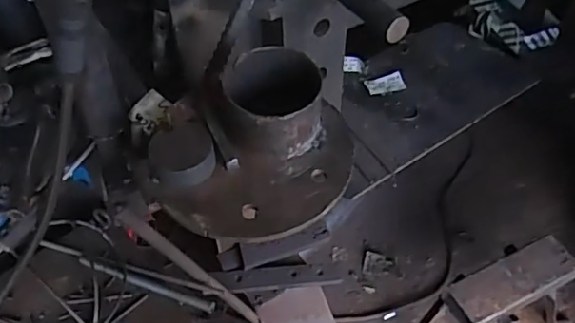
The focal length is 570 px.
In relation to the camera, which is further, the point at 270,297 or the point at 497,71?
the point at 497,71

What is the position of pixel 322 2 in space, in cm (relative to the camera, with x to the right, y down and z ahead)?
(5.0, -23.2, 82.2)

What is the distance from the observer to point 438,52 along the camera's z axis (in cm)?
150.9

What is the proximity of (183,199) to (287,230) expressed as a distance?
0.122 m

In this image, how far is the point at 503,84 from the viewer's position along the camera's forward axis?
1464 millimetres

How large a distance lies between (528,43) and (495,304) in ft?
2.326

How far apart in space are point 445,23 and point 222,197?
1177 millimetres

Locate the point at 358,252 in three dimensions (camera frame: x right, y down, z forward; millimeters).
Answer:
(195, 250, 1559)

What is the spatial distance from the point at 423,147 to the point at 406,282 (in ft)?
1.363

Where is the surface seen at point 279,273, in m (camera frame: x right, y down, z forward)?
(-0.018, 0.246, 1.247)

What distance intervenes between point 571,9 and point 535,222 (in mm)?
651

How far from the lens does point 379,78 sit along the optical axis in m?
1.442

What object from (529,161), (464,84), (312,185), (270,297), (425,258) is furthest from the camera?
(529,161)

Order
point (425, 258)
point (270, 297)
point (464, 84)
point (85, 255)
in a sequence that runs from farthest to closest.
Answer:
point (425, 258) → point (464, 84) → point (270, 297) → point (85, 255)

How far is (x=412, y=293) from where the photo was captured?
148.3 centimetres

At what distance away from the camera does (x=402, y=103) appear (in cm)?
137.9

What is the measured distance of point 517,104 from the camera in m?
1.678

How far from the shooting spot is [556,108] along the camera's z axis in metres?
1.596

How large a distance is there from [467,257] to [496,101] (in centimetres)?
42.8

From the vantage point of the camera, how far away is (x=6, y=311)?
91.7cm

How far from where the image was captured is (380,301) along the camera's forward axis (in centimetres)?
148.9

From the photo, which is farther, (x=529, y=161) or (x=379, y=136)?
(x=529, y=161)
